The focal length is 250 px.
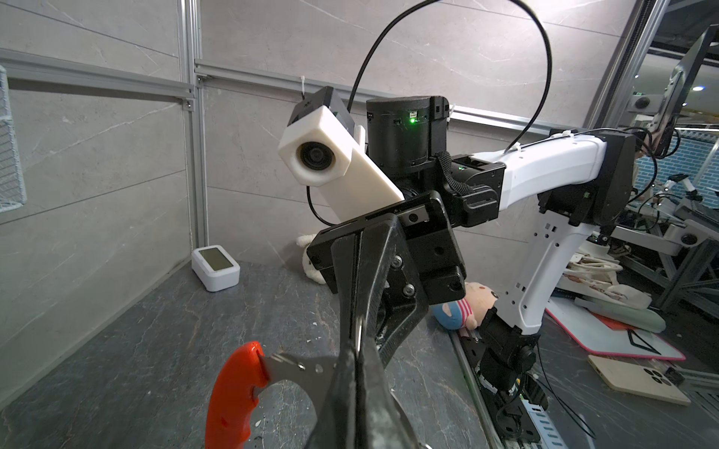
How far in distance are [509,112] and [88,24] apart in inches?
33.61

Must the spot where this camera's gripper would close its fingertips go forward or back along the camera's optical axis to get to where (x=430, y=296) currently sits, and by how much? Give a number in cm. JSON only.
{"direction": "forward", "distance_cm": 7.9}

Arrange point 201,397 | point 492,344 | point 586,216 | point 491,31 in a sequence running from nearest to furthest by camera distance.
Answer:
point 586,216
point 201,397
point 492,344
point 491,31

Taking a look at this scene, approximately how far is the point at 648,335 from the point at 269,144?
1.185 m

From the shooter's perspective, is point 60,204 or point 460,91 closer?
point 60,204

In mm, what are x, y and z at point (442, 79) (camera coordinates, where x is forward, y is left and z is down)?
(624, -207, -309)

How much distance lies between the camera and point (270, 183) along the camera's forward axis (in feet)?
2.361

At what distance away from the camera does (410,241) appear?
17.6 cm

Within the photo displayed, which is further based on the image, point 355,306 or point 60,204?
point 60,204

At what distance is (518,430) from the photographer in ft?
1.368

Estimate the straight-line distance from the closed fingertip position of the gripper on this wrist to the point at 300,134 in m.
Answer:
0.102

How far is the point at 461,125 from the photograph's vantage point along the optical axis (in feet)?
2.135

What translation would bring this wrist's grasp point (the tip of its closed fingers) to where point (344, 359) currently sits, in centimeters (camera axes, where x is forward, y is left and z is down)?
(-1.0, 0.4, -0.5)

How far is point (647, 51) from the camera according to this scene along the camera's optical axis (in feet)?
1.917

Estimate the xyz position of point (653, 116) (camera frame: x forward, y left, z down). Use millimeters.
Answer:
(592, -694, -211)

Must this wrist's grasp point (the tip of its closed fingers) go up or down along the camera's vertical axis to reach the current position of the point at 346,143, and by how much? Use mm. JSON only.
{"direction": "up", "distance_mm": 88}

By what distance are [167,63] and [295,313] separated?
0.599 metres

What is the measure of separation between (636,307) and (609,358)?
0.788 feet

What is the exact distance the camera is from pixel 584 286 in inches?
31.14

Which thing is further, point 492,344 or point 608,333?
point 608,333

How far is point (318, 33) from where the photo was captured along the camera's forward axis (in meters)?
0.601

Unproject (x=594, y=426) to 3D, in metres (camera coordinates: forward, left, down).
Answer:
(0.459, -0.428, 0.365)

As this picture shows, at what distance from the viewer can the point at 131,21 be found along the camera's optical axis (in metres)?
0.466

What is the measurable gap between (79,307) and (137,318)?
0.087 m

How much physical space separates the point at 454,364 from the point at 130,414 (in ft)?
1.814

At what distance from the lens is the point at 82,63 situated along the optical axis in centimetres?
38.2

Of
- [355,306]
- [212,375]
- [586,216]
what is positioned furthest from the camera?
[212,375]
